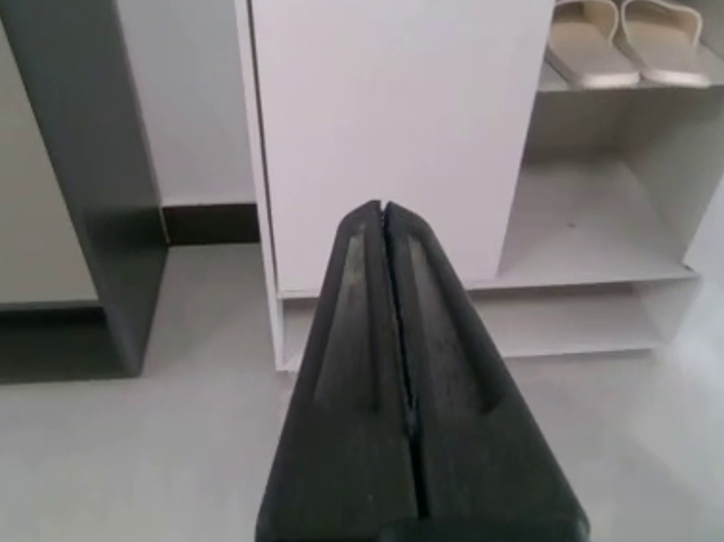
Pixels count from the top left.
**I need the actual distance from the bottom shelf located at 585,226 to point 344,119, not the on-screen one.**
Straight line: 35.3 cm.

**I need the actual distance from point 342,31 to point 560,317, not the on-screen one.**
Straight line: 44.9 cm.

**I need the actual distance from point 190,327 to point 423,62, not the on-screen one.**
Straight line: 45.7 cm.

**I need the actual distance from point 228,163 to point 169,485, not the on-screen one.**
Straight line: 40.8 cm.

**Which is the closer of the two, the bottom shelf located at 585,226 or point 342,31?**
Looks like point 342,31.

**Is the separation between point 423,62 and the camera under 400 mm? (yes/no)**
no

